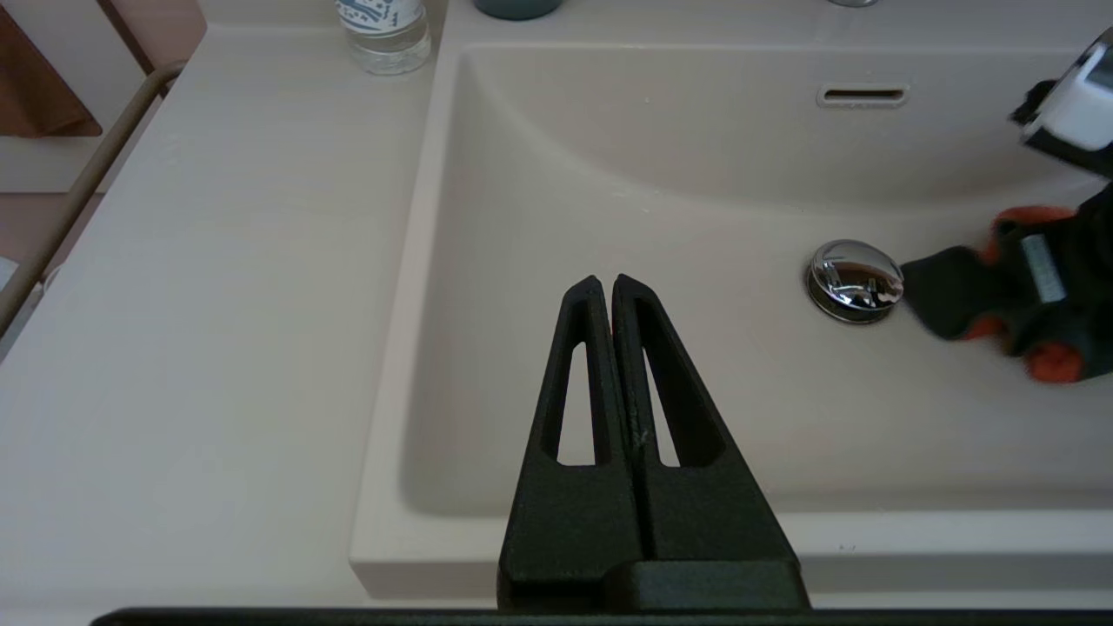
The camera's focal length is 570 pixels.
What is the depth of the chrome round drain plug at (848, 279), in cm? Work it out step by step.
True size ~ 7.0 cm
Opposite edges: (810, 260), (896, 304)
Apparent size = sqrt((896 - 810)**2 + (304 - 260)**2) = 97 px
Depth = focal length * true size / apparent size = 570 * 7.0 / 97 = 41.1 cm
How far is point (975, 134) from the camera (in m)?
0.448
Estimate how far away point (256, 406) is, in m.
0.334
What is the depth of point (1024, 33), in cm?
41.6
